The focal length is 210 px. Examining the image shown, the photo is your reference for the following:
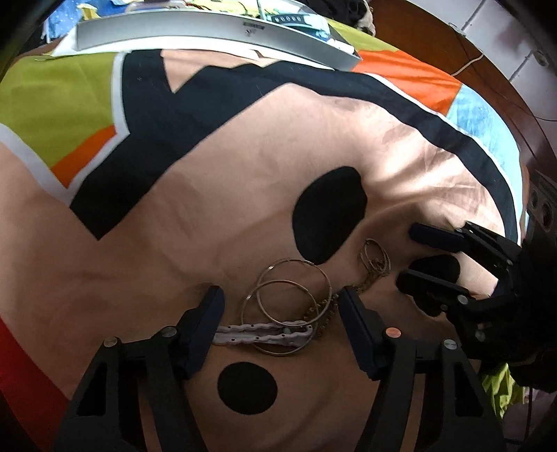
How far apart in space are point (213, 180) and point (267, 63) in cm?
15.8

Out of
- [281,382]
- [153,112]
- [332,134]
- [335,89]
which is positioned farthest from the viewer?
[335,89]

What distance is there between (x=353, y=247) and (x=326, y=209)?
3.7 centimetres

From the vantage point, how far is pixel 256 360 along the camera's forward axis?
94mm

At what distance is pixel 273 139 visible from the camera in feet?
0.479

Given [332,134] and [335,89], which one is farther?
[335,89]

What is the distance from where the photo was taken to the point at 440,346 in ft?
0.195

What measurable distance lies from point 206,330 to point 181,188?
0.083m

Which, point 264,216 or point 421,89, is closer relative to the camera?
point 264,216

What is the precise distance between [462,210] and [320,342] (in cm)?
20.9

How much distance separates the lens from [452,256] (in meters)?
0.159

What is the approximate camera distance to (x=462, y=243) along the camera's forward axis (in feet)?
0.442

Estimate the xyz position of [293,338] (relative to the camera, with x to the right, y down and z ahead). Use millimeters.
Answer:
(8, 59, 111)

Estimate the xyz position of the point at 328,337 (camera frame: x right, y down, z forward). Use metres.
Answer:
(0.030, 0.064, 0.119)

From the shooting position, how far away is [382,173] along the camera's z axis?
198mm

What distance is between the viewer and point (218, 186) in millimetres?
130

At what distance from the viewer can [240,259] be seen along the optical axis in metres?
0.126
